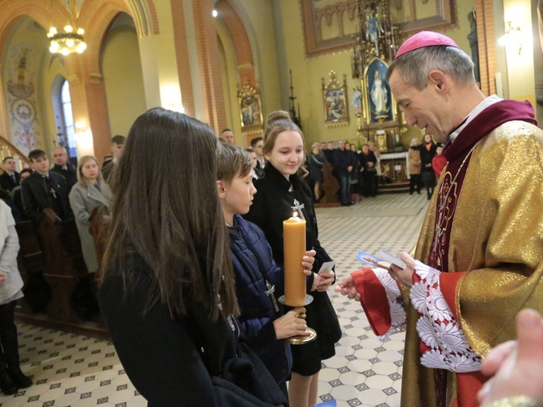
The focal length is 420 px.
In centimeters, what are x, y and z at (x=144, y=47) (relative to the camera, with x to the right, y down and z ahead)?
(-289, -354, 946)

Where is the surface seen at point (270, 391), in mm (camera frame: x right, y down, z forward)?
(-3, 524, 1172)

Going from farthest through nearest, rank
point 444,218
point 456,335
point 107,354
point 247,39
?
1. point 247,39
2. point 107,354
3. point 444,218
4. point 456,335

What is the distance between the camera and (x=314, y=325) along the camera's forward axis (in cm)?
216

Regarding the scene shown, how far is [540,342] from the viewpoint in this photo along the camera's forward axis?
0.38 metres

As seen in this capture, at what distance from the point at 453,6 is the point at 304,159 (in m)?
13.9

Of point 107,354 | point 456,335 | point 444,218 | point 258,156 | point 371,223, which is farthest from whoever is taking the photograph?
point 371,223

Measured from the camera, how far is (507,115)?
1.30 meters

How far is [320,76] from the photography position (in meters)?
15.7

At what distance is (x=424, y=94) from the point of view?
137cm

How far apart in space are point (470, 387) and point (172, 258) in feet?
3.26

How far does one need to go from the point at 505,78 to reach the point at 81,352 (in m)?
10.2

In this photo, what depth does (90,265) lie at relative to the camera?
423cm

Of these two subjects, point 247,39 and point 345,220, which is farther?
point 247,39

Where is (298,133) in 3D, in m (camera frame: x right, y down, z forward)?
(0.14, -0.37, 2.23)

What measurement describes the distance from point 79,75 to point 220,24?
4.91 metres

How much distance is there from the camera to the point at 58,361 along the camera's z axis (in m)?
3.77

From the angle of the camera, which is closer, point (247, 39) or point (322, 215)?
point (322, 215)

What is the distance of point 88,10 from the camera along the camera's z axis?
1156 cm

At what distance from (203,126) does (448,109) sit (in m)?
0.82

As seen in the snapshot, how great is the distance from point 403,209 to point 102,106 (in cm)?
918

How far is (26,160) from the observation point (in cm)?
1003

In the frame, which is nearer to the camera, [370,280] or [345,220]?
[370,280]
